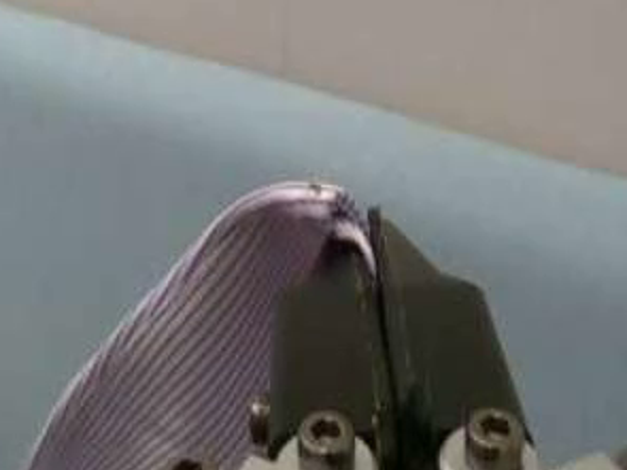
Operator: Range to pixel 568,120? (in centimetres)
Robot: around 59.6 centimetres
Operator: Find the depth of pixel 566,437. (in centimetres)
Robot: around 50.5 centimetres
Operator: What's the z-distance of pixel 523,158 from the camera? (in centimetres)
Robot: around 55.9 centimetres
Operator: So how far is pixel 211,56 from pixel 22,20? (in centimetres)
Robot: around 20.4 centimetres
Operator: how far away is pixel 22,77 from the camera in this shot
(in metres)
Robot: around 0.677 metres
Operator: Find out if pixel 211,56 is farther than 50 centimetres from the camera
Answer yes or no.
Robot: yes
